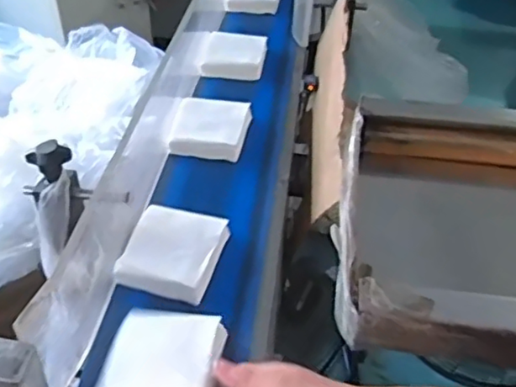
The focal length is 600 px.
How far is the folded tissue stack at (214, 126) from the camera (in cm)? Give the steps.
Opposite edges: (169, 130), (248, 130)
Physical size ≈ 10.6 cm
Size in the image = 248 − 169 = 79 px
Distance from the camera = focal length × physical size / size in the image = 600 × 10.6 / 79 = 80.5 cm
